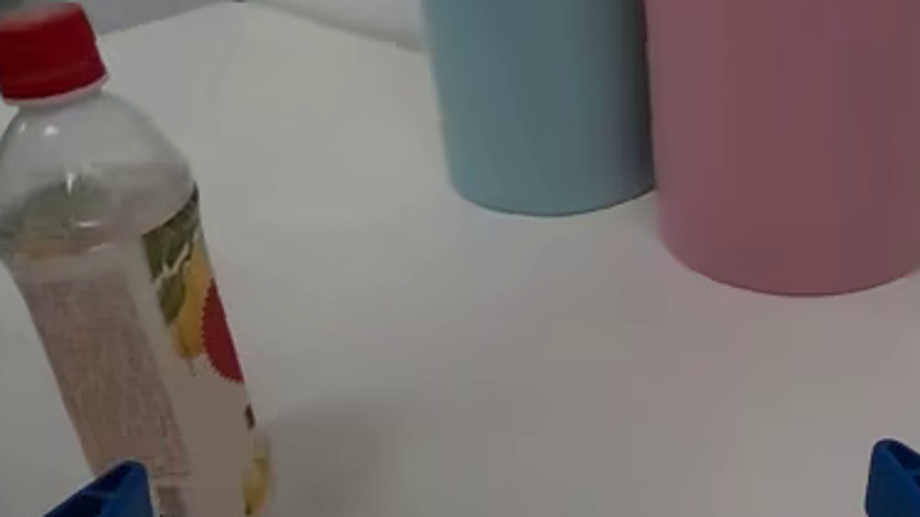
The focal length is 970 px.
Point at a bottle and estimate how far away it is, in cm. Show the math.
Pixel: (107, 240)
Endpoints: (31, 312), (206, 254)
Apparent size = sqrt((206 - 31)^2 + (312 - 254)^2) = 184 px
Physical size ≈ 5.8 cm
Distance from the camera = focal length * physical size / apparent size = 970 * 5.8 / 184 = 30.6 cm
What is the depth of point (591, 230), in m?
0.565
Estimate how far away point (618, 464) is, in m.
0.394
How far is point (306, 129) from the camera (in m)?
0.746
